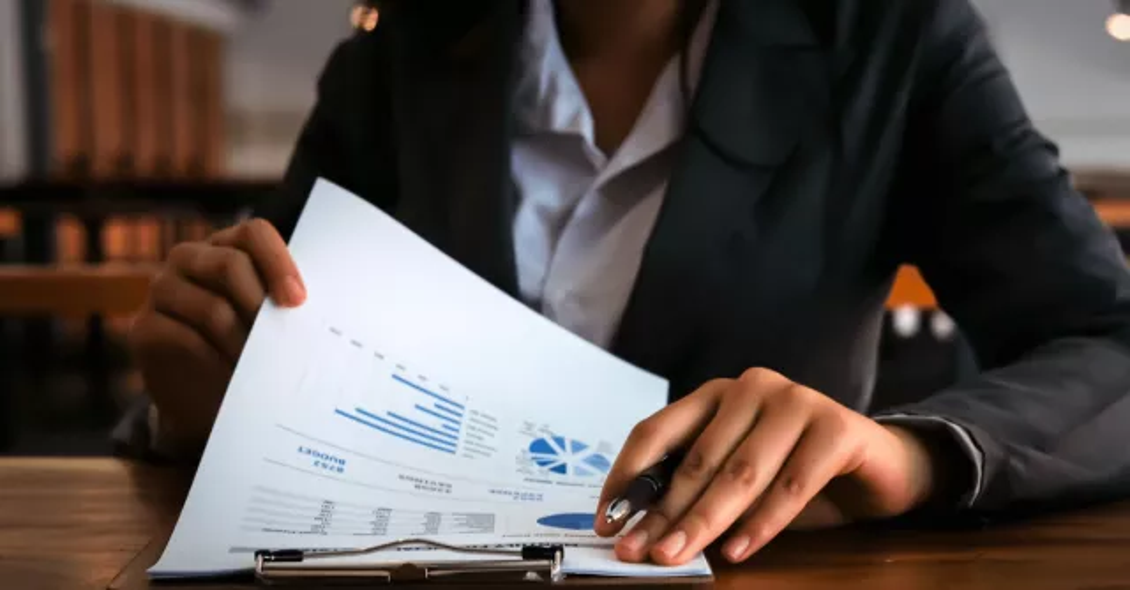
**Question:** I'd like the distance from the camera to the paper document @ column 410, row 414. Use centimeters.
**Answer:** 69.7 cm

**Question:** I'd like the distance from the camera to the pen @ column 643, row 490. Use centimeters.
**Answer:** 60.8 cm

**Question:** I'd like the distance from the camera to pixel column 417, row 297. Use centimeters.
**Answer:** 73.4 cm

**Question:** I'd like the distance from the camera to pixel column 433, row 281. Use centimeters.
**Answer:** 74.2 cm

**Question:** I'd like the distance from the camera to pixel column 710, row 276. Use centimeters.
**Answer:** 86.8 cm

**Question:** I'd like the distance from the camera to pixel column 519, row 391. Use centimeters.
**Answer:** 73.1 cm

